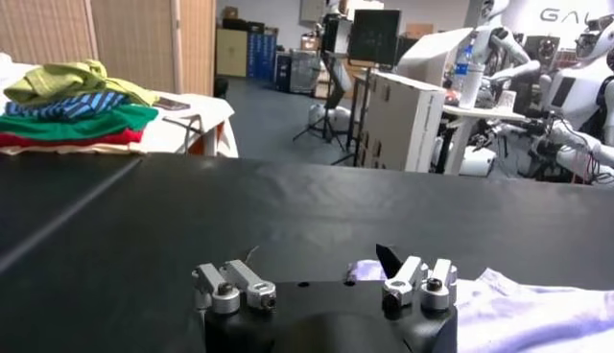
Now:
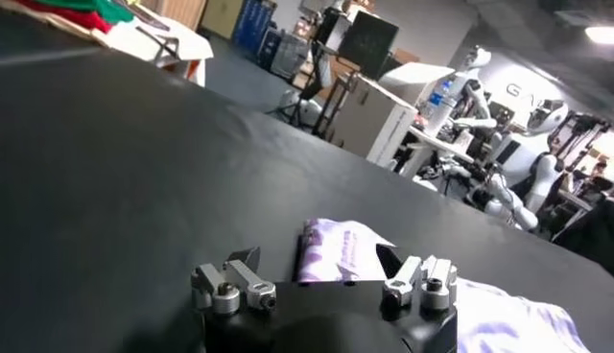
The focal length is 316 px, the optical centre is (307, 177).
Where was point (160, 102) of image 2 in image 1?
[199, 192]
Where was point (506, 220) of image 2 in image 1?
[585, 167]
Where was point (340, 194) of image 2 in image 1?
[385, 225]
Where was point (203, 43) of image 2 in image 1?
[223, 104]
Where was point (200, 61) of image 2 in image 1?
[224, 121]
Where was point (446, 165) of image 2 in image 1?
[496, 127]
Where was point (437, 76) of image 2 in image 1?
[457, 40]
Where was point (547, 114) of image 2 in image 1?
[597, 36]
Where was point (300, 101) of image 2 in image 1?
[327, 111]
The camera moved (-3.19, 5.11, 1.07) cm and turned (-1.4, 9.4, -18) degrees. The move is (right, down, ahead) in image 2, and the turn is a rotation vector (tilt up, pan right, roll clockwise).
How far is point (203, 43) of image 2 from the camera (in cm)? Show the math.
Match in image 1: (223, 104)
Lens distortion: small
Without the rotation = (223, 104) rotated by (1.4, -9.4, 18) degrees = (195, 60)
Disparity in y = 60 - 43 = 17 px
Pixels from centre = 60 - 177 = -117 px
Depth = (focal length * move down - pixels from centre * move ahead) / disparity = (316 * 5.11 - (-117) * 1.07) / 17 = (1614.76 - (-125.19)) / 17 = 1739.95 / 17 = 102.4 cm
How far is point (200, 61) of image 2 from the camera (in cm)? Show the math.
Match in image 1: (224, 121)
Lens distortion: small
Without the rotation = (224, 121) rotated by (1.4, -9.4, 18) degrees = (190, 77)
Disparity in y = 77 - 61 = 16 px
Pixels from centre = 77 - 177 = -100 px
Depth = (focal length * move down - pixels from centre * move ahead) / disparity = (316 * 5.11 - (-100) * 1.07) / 16 = (1614.76 - (-107)) / 16 = 1721.76 / 16 = 107.6 cm
